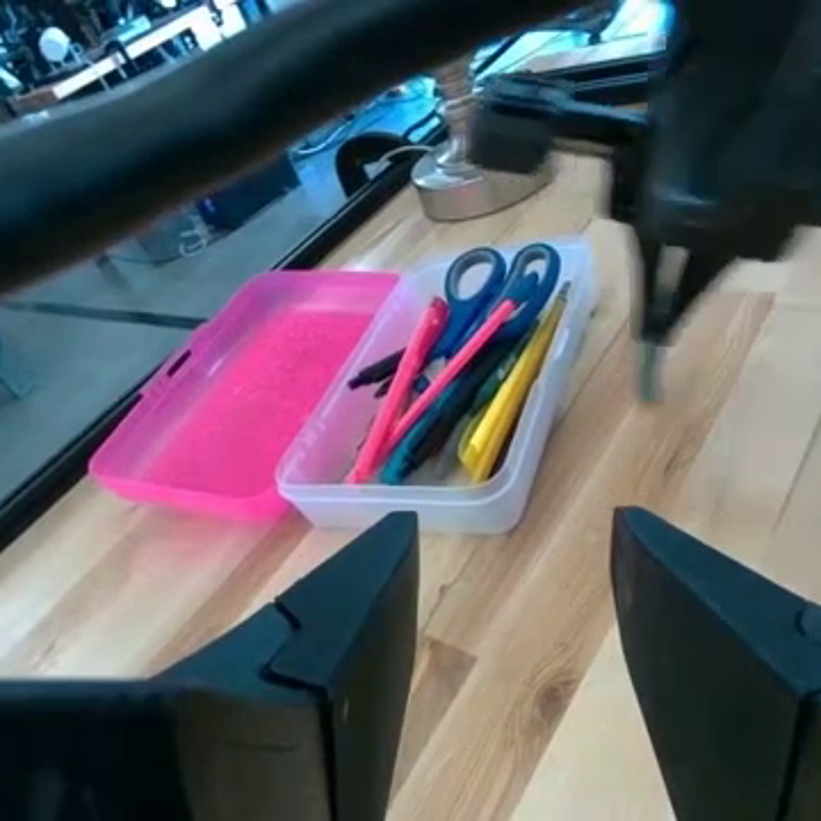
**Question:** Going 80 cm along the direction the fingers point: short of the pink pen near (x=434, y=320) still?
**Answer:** nope

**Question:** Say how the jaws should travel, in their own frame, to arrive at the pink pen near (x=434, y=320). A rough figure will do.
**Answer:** left by 2 cm, then down by 4 cm, then forward by 34 cm

